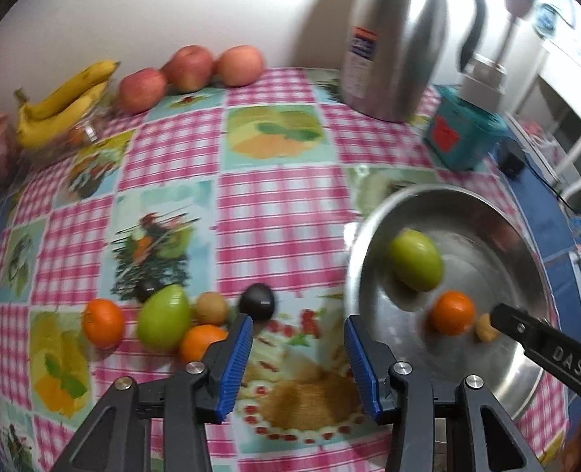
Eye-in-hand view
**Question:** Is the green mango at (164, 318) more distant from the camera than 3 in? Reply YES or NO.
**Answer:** YES

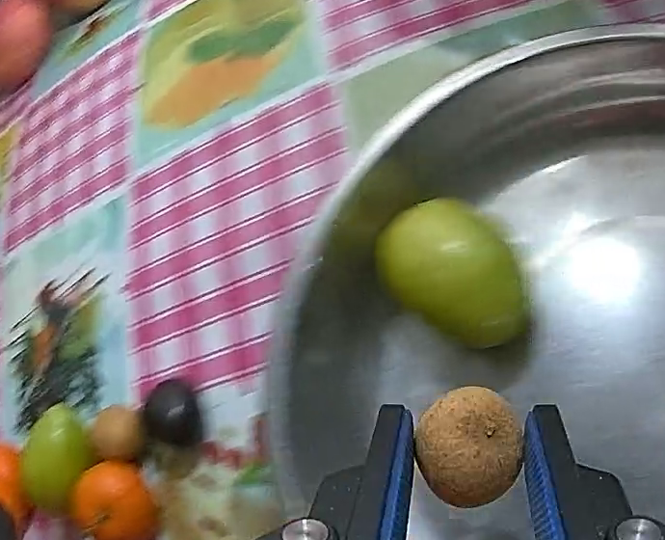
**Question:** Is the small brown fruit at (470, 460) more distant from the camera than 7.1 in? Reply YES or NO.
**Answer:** NO

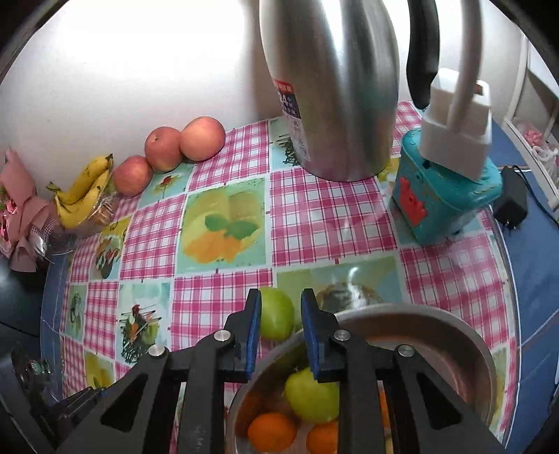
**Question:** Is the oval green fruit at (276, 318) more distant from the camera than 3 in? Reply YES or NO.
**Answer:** YES

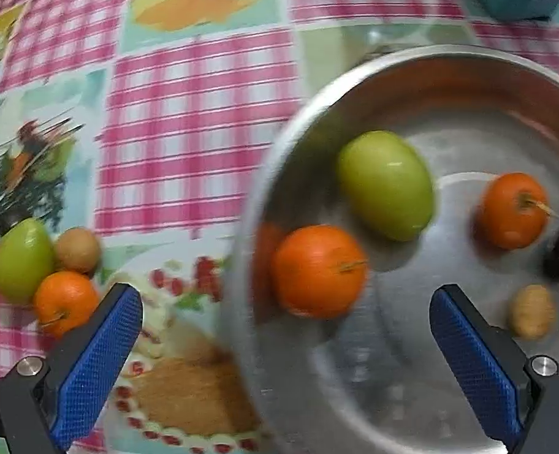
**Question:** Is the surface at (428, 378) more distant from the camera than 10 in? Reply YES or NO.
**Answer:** NO

